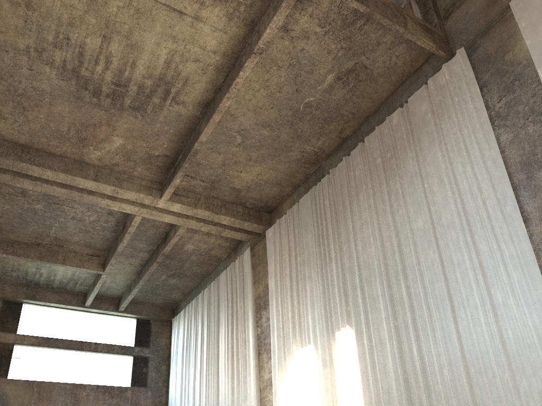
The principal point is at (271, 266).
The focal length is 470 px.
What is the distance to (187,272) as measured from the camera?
18.7 metres

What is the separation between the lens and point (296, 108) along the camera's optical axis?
36.3ft

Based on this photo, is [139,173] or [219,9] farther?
[139,173]

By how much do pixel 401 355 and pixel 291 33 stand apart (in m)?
6.66

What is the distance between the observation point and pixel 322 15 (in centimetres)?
894

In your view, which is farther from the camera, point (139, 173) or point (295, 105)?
point (139, 173)

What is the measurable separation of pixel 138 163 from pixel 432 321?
8.63 m

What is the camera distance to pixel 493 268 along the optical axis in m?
7.41

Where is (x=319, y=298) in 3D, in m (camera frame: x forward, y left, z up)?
(11.46, -1.19, -0.82)

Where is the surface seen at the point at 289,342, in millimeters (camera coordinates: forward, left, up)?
(12341, -484, -2031)

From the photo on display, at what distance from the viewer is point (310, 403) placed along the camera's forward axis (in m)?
11.0

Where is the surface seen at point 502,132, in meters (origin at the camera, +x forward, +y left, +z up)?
(7.96, -3.96, 2.29)

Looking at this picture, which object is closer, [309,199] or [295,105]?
[295,105]

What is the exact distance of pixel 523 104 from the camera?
7711 mm

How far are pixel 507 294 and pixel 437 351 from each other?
159 cm

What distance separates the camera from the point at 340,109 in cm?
1113

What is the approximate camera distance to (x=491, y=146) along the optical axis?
26.0ft

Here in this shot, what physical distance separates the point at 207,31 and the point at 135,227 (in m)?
6.97

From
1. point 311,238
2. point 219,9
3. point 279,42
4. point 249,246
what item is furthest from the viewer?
point 249,246

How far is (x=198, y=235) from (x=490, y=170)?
10379 mm

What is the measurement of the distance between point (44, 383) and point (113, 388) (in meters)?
2.68

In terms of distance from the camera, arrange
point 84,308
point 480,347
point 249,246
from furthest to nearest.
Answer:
point 84,308 → point 249,246 → point 480,347

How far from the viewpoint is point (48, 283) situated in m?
19.1
